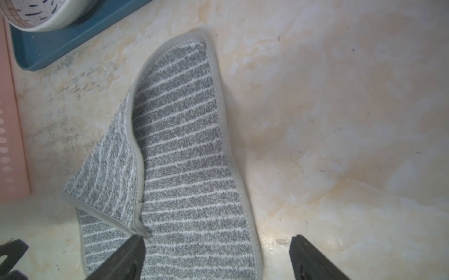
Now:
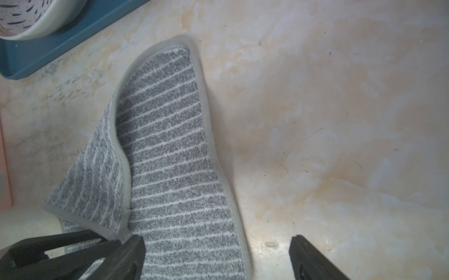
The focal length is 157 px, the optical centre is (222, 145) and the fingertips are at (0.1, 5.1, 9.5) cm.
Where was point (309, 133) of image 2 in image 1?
[327, 132]
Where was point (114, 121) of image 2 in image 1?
[130, 115]
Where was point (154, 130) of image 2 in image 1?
[168, 125]
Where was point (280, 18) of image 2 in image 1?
[302, 12]
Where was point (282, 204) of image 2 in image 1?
[295, 203]
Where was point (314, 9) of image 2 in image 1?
[338, 4]
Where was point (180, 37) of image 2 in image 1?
[196, 31]
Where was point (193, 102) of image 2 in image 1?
[208, 98]
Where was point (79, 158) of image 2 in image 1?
[94, 150]
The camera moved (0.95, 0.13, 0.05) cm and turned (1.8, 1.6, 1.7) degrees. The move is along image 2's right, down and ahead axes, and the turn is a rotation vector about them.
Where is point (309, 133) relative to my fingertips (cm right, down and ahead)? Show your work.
Match in image 1: (327, 132)
Lens distortion: small
Without the rotation = (327, 132) rotated by (-1.8, -1.6, -1.7) degrees = (320, 134)
Parallax in x = 320 - 309 = 11 px
Pixels from centre = 320 - 222 = 98 px
Depth = (focal length × move right - pixels from centre × move ahead) / parallax = (157 × 0.95 - 98 × 0.05) / 11 = (149.15 - 4.9) / 11 = 144.25 / 11 = 13.1 cm
Right of the camera = (x - centre x) × depth / focal length = (309 - 222) × 13.1 / 157 = 7.3 cm
Down from the camera = (y - centre y) × depth / focal length = (133 - 145) × 13.1 / 157 = -1.0 cm
From the fingertips = (right, down, depth) - fingertips = (7.3, -1.0, 13.1) - (0.1, 5.1, 9.5) = (7.2, -6.1, 3.6) cm
Between the fingers? no
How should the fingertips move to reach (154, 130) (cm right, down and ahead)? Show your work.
Match in image 1: (168, 125)
Lens distortion: small
Without the rotation = (168, 125) rotated by (-1.8, -1.6, -1.7) degrees = (163, 132)
Parallax in x = 163 - 154 = 9 px, too small to triangulate
Depth ≈ 17.5 cm
Right of the camera ≈ -7.6 cm
Down from the camera ≈ -1.5 cm
From the fingertips = (right, down, depth) - fingertips = (-7.6, -1.5, 17.5) - (0.1, 5.1, 9.5) = (-7.7, -6.6, 8.0) cm
Between the fingers? no
